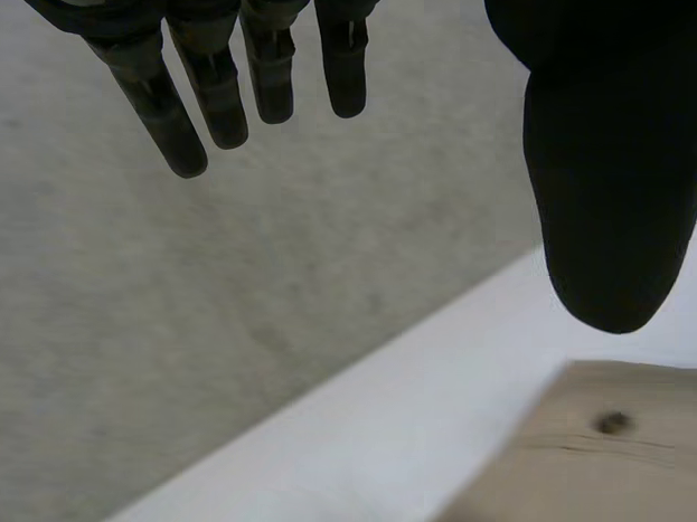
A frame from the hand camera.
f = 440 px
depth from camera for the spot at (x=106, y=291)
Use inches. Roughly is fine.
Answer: About 22 in from the camera.
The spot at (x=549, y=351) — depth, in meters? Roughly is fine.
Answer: Roughly 0.55 m.
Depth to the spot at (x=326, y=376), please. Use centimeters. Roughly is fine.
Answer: It's about 67 cm away.
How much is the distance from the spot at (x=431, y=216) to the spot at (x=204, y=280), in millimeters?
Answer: They're about 399 mm apart.
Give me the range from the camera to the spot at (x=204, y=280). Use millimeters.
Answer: 615 mm from the camera.
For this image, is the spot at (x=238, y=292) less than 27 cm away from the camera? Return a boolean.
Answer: false
